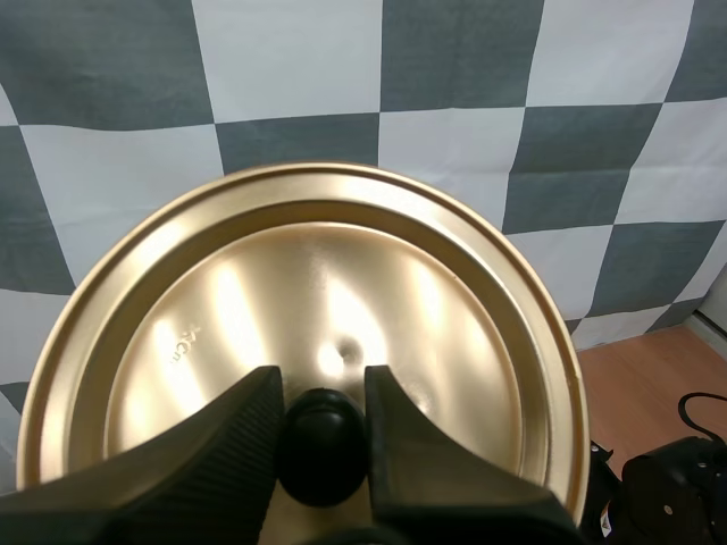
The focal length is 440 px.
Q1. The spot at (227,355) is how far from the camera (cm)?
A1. 14.4 cm

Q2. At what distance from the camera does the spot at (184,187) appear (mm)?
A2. 413 mm

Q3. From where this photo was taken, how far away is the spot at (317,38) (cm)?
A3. 38.3 cm

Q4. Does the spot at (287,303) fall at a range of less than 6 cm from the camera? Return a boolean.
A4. false

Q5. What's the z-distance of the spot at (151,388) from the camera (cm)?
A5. 14.2 cm

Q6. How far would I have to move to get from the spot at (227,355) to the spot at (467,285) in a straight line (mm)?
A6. 86 mm

